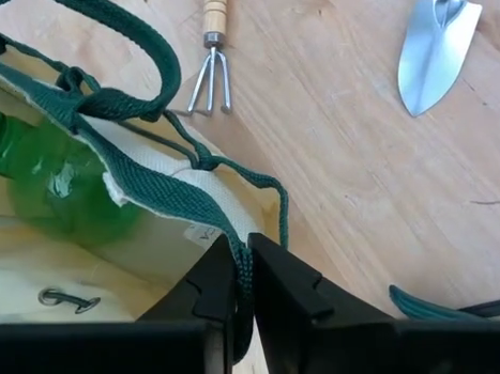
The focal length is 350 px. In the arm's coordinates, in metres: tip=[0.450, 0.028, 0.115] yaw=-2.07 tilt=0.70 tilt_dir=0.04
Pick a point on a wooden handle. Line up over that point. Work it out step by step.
Wooden handle: pixel (216, 16)
Spot straight below the gripper: (298, 257)
Offset right in the image: about -0.044 m
Offset up in the image: about 0.172 m
Image right, in the arm's axes = (cos(yaw), sin(yaw)) = (cos(-2.07), sin(-2.07)) = (-0.479, -0.878)
Image up, in the arm's axes = (-sin(yaw), cos(yaw)) = (0.878, -0.479)
Move = offset right * image right + offset up * image up = -0.044 * (-0.479, -0.878) + 0.172 * (0.878, -0.479) = (0.172, -0.044) m
Target = tip + move = (0.450, 0.028) + (0.172, -0.044) = (0.622, -0.016) m
Distance to move = sqrt(0.172^2 + (-0.044)^2) = 0.178 m
Lined up to begin with (within 0.02 m)? 0.178 >= 0.02, so no
